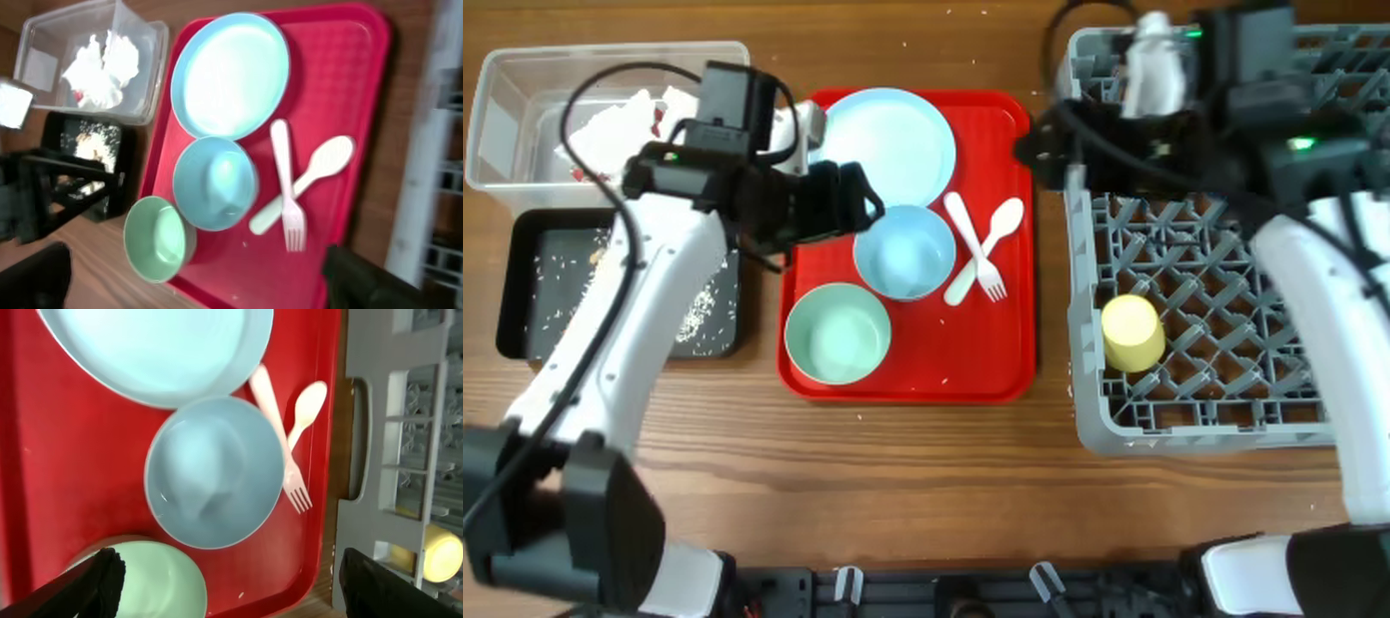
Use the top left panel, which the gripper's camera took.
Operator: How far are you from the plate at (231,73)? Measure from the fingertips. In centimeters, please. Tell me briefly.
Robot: Measured from the fingertips, the plate at (231,73) is 34.7 centimetres away.
